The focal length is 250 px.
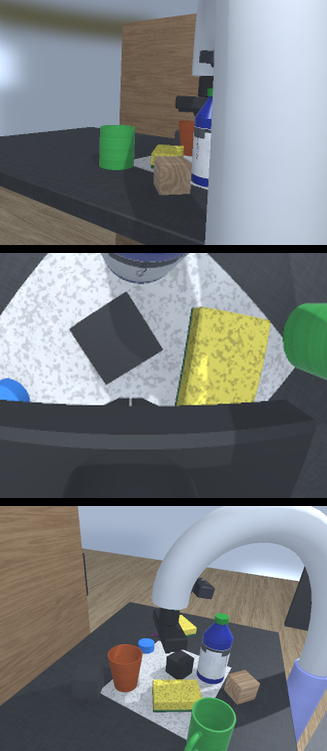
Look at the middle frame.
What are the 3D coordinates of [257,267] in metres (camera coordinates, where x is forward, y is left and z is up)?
(0.209, -0.094, 0.101)

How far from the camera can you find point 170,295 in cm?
20.4

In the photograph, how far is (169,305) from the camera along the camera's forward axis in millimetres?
206

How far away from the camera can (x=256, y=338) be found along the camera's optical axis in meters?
0.191

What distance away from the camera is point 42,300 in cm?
18.9

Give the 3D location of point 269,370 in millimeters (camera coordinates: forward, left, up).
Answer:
(236, -109, 3)

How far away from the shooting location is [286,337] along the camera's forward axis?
0.734 feet

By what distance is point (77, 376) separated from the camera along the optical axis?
21.1 cm

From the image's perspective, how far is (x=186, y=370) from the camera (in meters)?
0.204

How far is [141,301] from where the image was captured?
0.662ft

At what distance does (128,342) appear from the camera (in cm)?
16.3

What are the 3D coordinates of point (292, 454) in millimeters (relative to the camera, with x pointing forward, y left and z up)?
(79, -48, -29)
